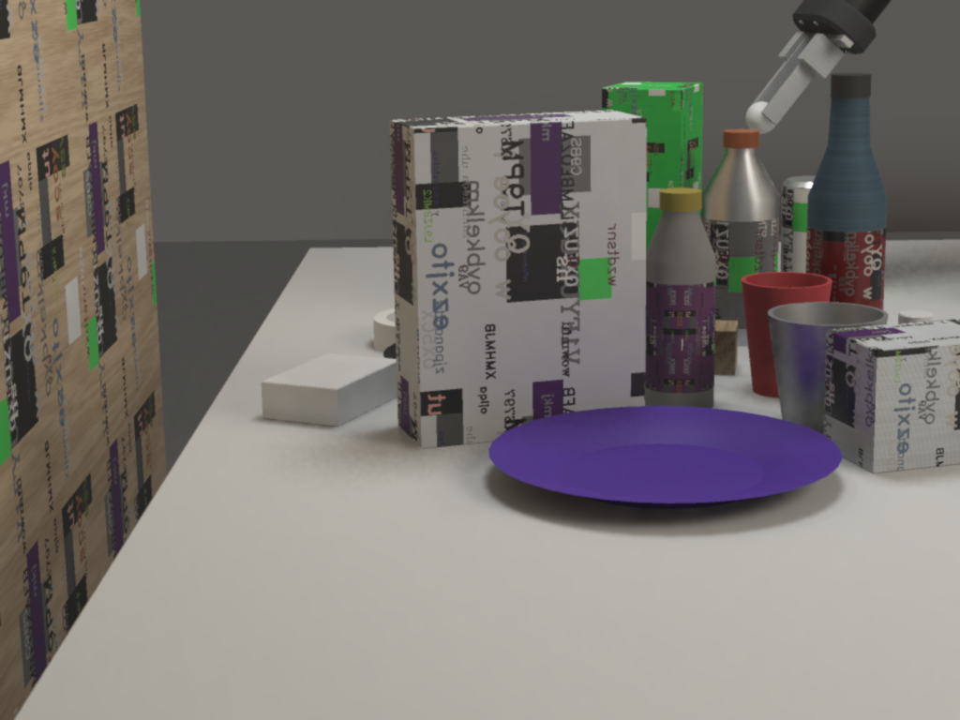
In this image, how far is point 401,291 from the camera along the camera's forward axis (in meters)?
1.229

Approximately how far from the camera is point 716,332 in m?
1.396

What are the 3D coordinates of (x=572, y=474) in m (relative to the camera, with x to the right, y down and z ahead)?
(0.058, 0.072, 1.134)

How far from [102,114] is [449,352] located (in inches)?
28.50

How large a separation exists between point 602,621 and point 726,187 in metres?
0.657

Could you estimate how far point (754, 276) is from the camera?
1355mm

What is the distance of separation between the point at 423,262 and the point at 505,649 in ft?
1.248

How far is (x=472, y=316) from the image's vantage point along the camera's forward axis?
120.2 cm

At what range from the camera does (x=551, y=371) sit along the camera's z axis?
122.8 cm

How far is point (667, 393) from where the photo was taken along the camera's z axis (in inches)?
50.83

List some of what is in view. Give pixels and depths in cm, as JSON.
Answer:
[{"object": "box", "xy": [329, 389], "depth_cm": 126.6}]

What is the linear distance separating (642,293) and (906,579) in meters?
0.346

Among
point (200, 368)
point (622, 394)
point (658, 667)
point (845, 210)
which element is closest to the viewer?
point (658, 667)

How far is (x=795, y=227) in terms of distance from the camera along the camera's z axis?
59.10 inches

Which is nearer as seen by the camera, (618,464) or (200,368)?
(618,464)

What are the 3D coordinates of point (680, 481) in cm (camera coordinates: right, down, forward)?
(12.4, 7.5, 111.7)

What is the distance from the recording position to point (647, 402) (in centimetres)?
130.7

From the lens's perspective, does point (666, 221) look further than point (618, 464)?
Yes
